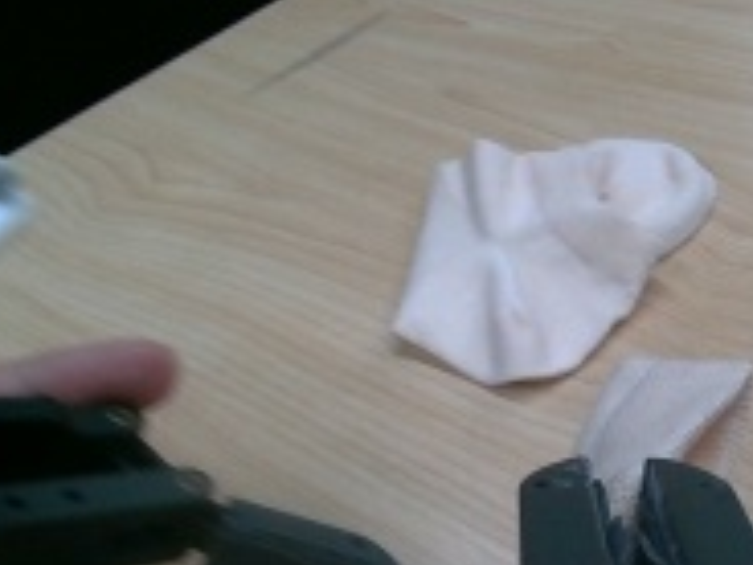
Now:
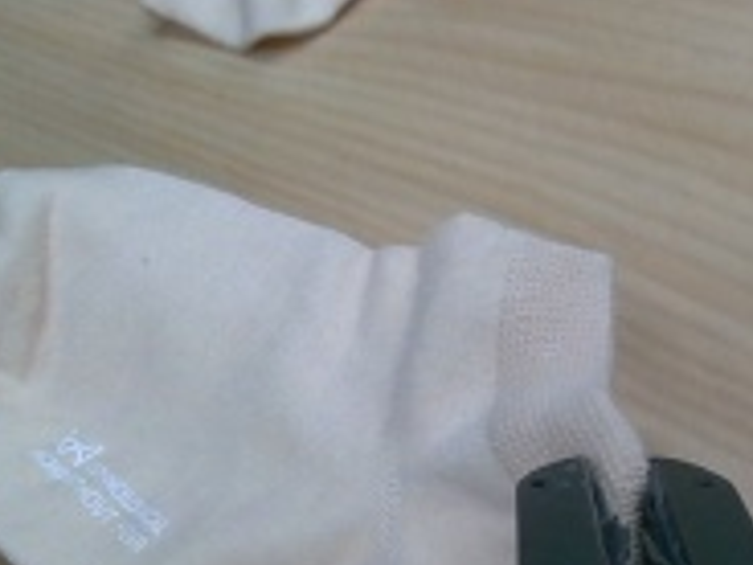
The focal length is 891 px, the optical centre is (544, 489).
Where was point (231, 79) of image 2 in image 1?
[482, 415]
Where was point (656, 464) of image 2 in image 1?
on the gripper
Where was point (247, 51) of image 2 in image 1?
[498, 387]
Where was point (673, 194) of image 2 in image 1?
out of view
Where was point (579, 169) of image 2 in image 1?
out of view
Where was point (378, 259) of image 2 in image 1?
out of view
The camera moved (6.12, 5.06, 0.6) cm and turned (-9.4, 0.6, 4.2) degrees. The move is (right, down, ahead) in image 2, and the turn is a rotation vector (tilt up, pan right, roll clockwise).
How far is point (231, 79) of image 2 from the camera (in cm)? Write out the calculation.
Match in image 1: (482, 415)
Lens distortion: small
Without the rotation = (482, 415) rotated by (9.4, -0.6, -4.2) degrees = (460, 270)
Shift in x = 460 − 231 = 229 px
Pixels from centre = 460 − 544 = -84 px
Depth = (focal length × move right − pixels from centre × move ahead) ÷ shift = (891 × 6.12 − (-84) × 0.6) ÷ 229 = (5452.92 − (-50.4)) ÷ 229 = 5503.32 ÷ 229 = 24.0 cm
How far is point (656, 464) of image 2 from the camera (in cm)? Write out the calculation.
Match in image 1: it moves with the camera, so can't triangulate
Depth by eye ≈ 10.7 cm
